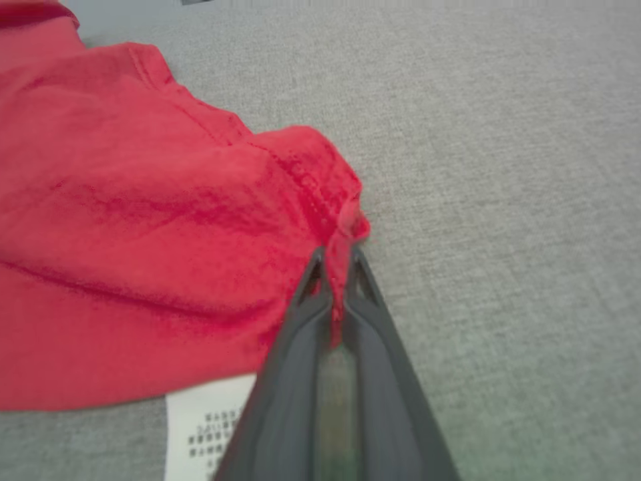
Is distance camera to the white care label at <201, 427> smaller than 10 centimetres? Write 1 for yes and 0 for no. 1
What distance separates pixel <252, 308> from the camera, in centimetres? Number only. 9.3
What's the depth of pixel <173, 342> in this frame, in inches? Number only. 3.6
